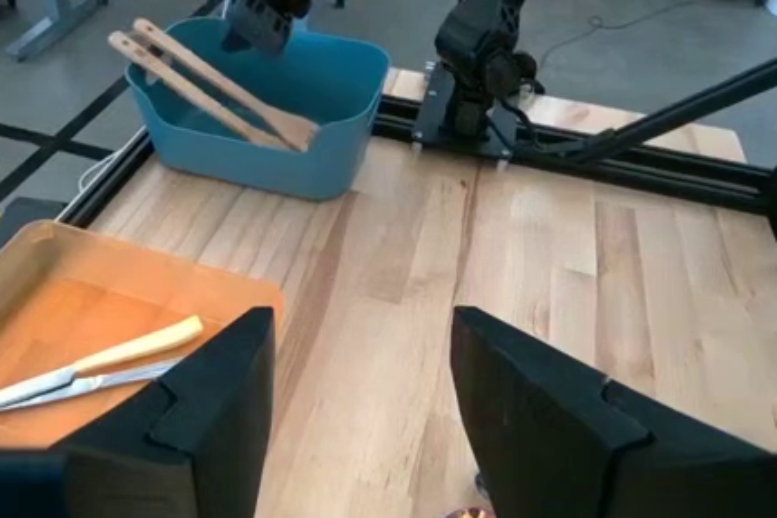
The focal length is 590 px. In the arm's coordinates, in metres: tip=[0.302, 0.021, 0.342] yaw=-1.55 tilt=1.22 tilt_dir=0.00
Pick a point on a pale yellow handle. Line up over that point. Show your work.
Pale yellow handle: at (169, 337)
Going straight down, the gripper lands: below the image
Offset right in the image ≈ -0.118 m
Offset up in the image ≈ 0.263 m
Image right, in the arm's axes = (cos(yaw), sin(yaw)) = (cos(-1.55), sin(-1.55)) = (0.021, -1.000)
Image up, in the arm's axes = (-sin(yaw), cos(yaw)) = (1.000, 0.021)
Move = offset right · image right + offset up · image up = -0.118 · (0.021, -1.000) + 0.263 · (1.000, 0.021) = (0.261, 0.124) m
Target = tip + move = (0.302, 0.021) + (0.261, 0.124) = (0.563, 0.145) m
Length of the move = √(0.261² + 0.124²) = 0.289 m
Lined up before the move (within 0.02 m)? 0.289 ≥ 0.02, so no
